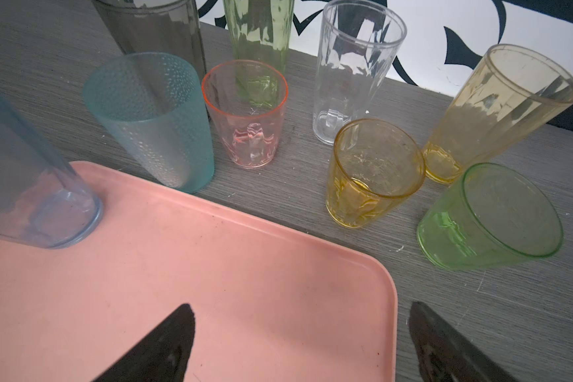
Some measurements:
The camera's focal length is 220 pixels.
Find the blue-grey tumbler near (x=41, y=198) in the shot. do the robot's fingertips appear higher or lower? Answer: The robot's fingertips are lower in the shot.
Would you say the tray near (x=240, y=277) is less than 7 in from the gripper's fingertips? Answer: Yes.
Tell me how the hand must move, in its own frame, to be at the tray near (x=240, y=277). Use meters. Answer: Go 0.059 m to the left, 0.084 m down and 0.094 m forward.
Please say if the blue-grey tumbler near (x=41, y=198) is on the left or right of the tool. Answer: Should be left.
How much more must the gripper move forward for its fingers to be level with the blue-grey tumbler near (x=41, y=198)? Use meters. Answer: Something like 0.089 m.
